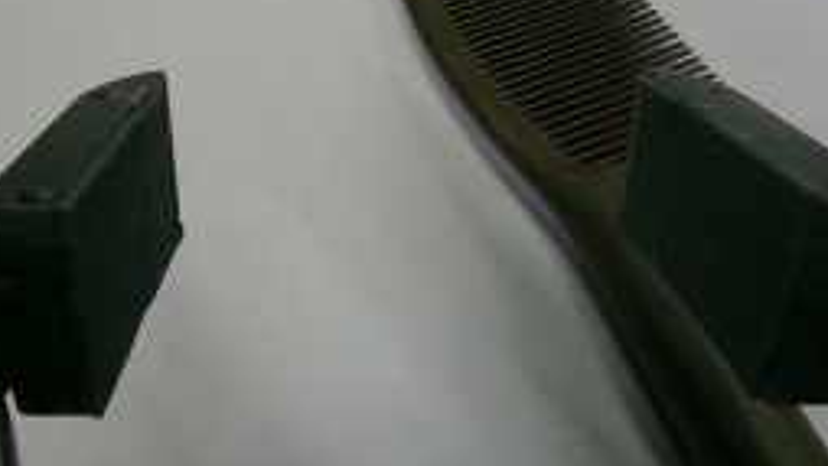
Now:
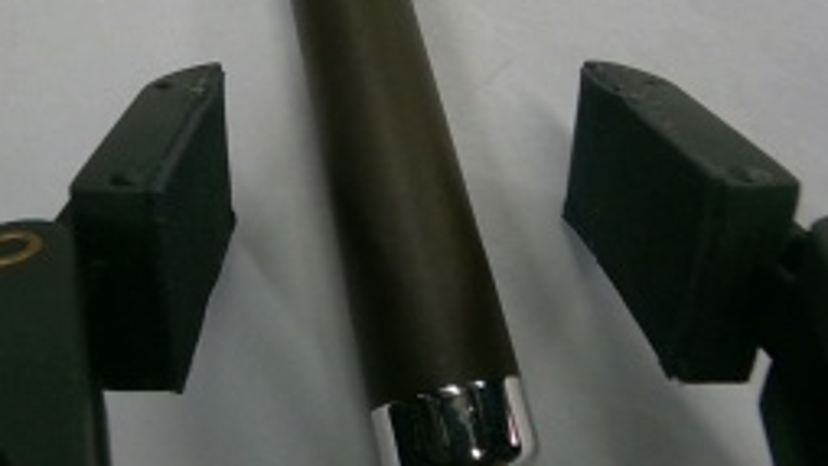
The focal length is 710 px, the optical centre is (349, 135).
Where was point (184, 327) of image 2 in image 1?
on the gripper
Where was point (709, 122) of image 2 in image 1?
on the gripper
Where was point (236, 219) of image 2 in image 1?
on the gripper
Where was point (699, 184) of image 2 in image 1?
on the gripper
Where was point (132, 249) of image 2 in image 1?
on the gripper
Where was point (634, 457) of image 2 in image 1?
out of view
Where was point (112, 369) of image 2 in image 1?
on the gripper
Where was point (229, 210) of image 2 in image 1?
on the gripper
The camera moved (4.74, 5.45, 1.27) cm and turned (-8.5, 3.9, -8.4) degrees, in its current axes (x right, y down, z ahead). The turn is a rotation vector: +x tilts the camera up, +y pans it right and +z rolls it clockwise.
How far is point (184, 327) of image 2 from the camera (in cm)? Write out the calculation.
Match in image 1: it moves with the camera, so can't triangulate
Estimated depth ≈ 7.6 cm
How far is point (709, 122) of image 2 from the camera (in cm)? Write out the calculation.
Match in image 1: it moves with the camera, so can't triangulate
Estimated depth ≈ 7.5 cm
